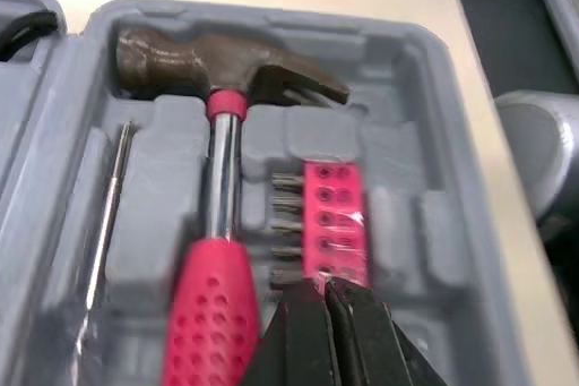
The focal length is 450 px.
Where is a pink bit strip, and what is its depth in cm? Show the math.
Pixel: (330, 220)
Endpoints: (301, 224), (364, 224)
Apparent size = 364 − 301 = 63 px
Actual size ≈ 1.7 cm
Distance from the camera = focal length × actual size ÷ apparent size = 450 × 1.7 ÷ 63 = 12.1 cm
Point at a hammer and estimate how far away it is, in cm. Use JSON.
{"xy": [209, 259], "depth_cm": 10.7}
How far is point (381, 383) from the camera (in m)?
0.062
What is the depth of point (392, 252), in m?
0.114
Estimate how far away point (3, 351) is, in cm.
8.9
